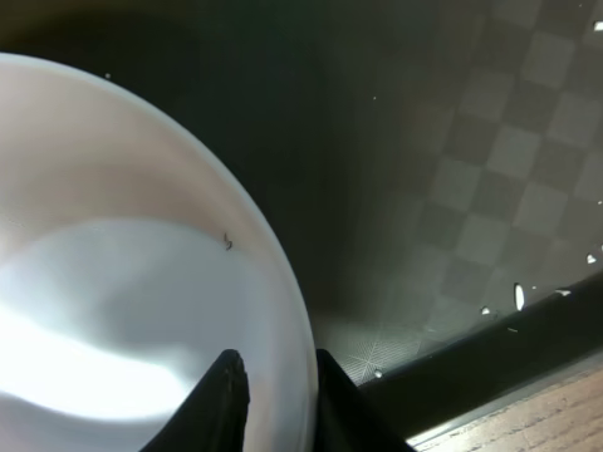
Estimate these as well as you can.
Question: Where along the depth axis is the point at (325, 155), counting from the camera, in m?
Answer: About 0.110 metres

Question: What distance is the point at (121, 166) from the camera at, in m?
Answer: About 0.093 metres

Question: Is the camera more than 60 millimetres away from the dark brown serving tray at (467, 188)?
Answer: Yep

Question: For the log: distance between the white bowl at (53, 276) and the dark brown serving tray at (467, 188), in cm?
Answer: About 11.1 centimetres

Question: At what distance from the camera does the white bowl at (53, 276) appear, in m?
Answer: About 0.101 metres

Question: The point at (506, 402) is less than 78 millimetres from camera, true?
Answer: Nope

